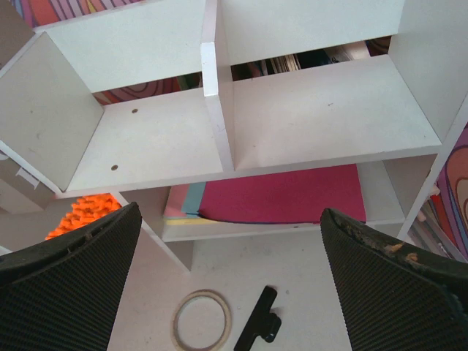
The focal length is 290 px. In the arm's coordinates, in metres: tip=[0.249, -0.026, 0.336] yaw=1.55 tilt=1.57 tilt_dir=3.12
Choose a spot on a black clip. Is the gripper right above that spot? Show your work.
Black clip: pixel (264, 323)
Spot straight below the gripper: (284, 341)
Gap right in the picture: about -0.024 m
Gap up in the picture: about 0.021 m
Picture right, in the arm's axes = (cos(yaw), sin(yaw)) = (cos(1.55), sin(1.55)) = (0.021, 1.000)
Picture up, in the arm's axes = (-sin(yaw), cos(yaw)) = (-1.000, 0.021)
Move = gap right * picture right + gap up * picture up = -0.024 * (0.021, 1.000) + 0.021 * (-1.000, 0.021) = (-0.022, -0.024) m
Goal = tip + move = (0.249, -0.026) + (-0.022, -0.024) = (0.227, -0.050) m
Distance to move = sqrt((-0.022)^2 + (-0.024)^2) = 0.033 m
Lined up (within 0.02 m)? 0.033 >= 0.02, so no
